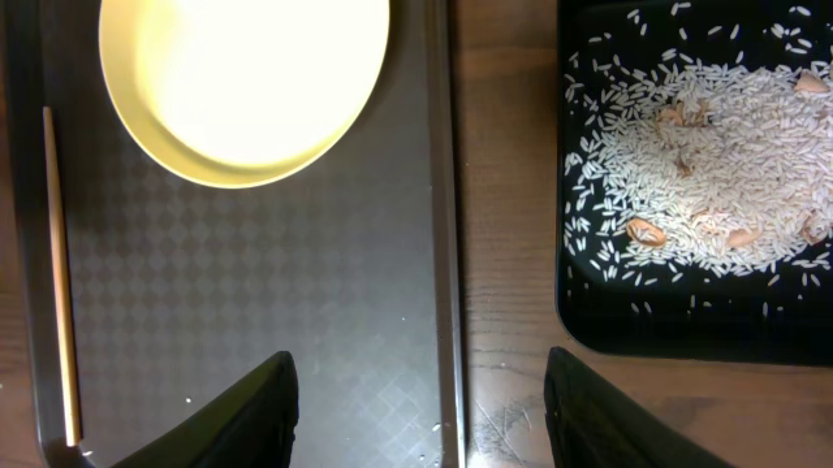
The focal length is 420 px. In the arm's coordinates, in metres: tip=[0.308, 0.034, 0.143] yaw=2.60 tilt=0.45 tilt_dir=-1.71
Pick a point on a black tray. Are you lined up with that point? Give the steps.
Black tray: at (726, 332)
Spot straight below the gripper: (463, 288)
Offset right in the picture ≈ 0.136 m
Offset up in the picture ≈ -0.019 m
Picture right, in the arm's axes = (cos(yaw), sin(yaw)) = (cos(2.60), sin(2.60)) = (-0.857, 0.516)
Picture up, in the arm's axes = (-sin(yaw), cos(yaw)) = (-0.516, -0.857)
Move = offset right × picture right + offset up × picture up = 0.136 × (-0.857, 0.516) + (-0.019) × (-0.516, -0.857) = (-0.107, 0.086) m
New position = tip + move = (0.308, 0.034) + (-0.107, 0.086) = (0.201, 0.120) m
Distance to move = √((-0.107)² + 0.086²) = 0.137 m
Lined up (within 0.02 m)? 0.137 ≥ 0.02, so no
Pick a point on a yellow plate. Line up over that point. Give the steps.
Yellow plate: at (241, 76)
Spot straight below the gripper: (463, 288)
Offset right in the picture ≈ -0.138 m
Offset up in the picture ≈ 0.128 m
Picture right, in the arm's axes = (cos(yaw), sin(yaw)) = (cos(2.60), sin(2.60)) = (-0.857, 0.516)
Picture up, in the arm's axes = (-sin(yaw), cos(yaw)) = (-0.516, -0.857)
Move = offset right × picture right + offset up × picture up = -0.138 × (-0.857, 0.516) + 0.128 × (-0.516, -0.857) = (0.052, -0.181) m
New position = tip + move = (0.308, 0.034) + (0.052, -0.181) = (0.360, -0.147) m
Distance to move = √(0.052² + (-0.181)²) = 0.188 m
Lined up before moving (within 0.02 m)? 0.188 ≥ 0.02, so no
